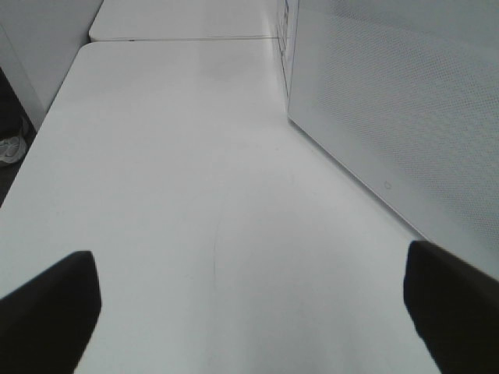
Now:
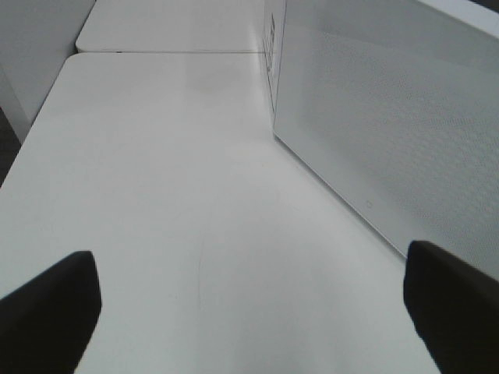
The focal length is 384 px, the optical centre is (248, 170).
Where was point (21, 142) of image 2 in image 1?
[36, 130]
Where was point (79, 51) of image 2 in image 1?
[92, 40]
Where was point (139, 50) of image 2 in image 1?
[151, 38]
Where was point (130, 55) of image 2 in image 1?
[143, 43]
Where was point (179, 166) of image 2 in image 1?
[194, 152]
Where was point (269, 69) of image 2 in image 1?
[283, 54]
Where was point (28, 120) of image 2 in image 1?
[43, 108]
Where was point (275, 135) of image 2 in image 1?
[290, 120]
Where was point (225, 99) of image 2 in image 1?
[239, 85]
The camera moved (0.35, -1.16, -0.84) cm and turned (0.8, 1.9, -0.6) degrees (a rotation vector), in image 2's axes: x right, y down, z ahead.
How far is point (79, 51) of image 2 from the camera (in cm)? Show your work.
Match in image 1: (92, 40)
Lens distortion: small
Without the rotation = (92, 40) rotated by (-0.8, -1.9, 0.6) degrees = (79, 42)
Disparity in y = 42 − 51 = -9 px, too small to triangulate
Depth ≈ 71.1 cm
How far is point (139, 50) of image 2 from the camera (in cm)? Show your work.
Match in image 1: (151, 38)
Lens distortion: small
Without the rotation = (151, 38) rotated by (-0.8, -1.9, 0.6) degrees = (139, 42)
Disparity in y = 42 − 50 = -8 px, too small to triangulate
Depth ≈ 71.1 cm
